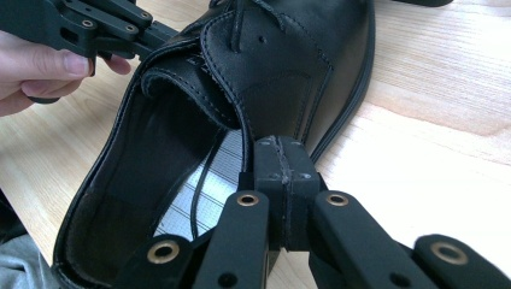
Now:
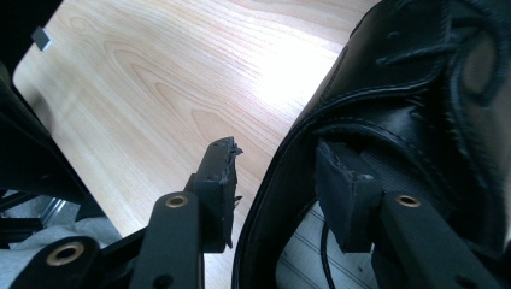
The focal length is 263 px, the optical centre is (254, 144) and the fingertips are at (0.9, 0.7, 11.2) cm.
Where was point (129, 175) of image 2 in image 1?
[51, 183]
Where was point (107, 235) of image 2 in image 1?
[29, 252]
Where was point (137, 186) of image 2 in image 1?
[57, 191]
